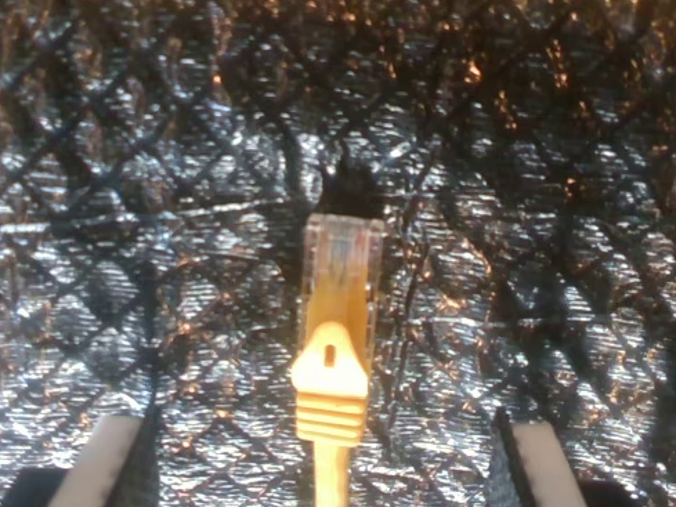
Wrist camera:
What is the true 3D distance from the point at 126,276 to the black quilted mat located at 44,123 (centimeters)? 2.7
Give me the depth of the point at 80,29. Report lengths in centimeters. 11.3
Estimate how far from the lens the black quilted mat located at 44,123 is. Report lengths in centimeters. 11.9
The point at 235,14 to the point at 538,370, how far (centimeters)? 7.7
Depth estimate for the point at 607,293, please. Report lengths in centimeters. 13.6
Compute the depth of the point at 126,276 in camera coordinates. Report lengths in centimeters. 13.2
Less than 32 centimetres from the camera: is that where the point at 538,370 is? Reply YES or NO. YES
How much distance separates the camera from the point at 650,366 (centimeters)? 14.3
